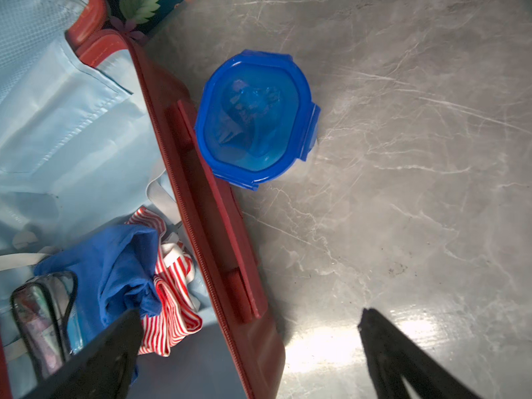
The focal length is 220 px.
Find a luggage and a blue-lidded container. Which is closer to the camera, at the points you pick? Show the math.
Luggage: at (52, 178), depth ≈ 40.4 cm
Blue-lidded container: at (255, 89), depth ≈ 16.1 cm
Compare the depths: 16.1 < 40.4
Closer: blue-lidded container
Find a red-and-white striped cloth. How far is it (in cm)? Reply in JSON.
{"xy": [178, 322], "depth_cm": 27.6}
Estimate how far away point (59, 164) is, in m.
0.38
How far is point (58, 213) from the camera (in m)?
0.44
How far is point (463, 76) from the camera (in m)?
0.23
